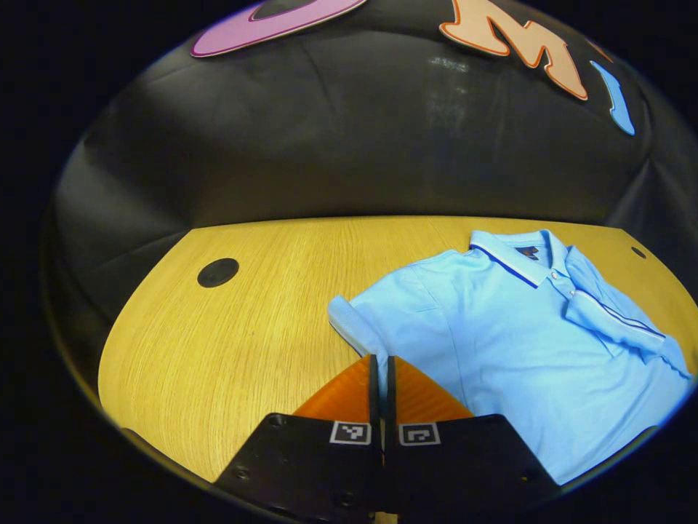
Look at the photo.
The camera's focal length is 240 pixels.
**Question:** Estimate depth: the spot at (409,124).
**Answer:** 24.4 cm.

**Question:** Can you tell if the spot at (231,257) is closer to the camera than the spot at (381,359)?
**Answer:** No.

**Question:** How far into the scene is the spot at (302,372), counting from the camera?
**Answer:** 14.0 cm.

